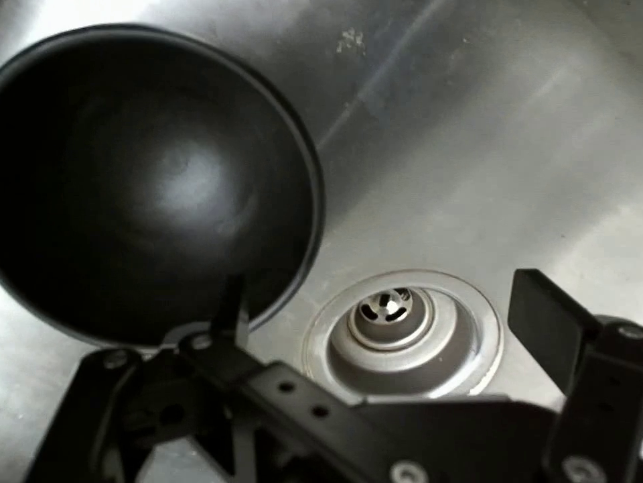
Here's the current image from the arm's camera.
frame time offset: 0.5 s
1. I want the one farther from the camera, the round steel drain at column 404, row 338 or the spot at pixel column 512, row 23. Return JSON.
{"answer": "round steel drain at column 404, row 338"}
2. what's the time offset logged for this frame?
0.5 s
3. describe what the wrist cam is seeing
A round, dark bowl sits at the left of a brushed metal basin, with a recessed drain to its right. Black gripper fingers and linkages reach in from the bottom edge.
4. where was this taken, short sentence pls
It's inside a stainless steel sink.
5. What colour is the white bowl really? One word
Black
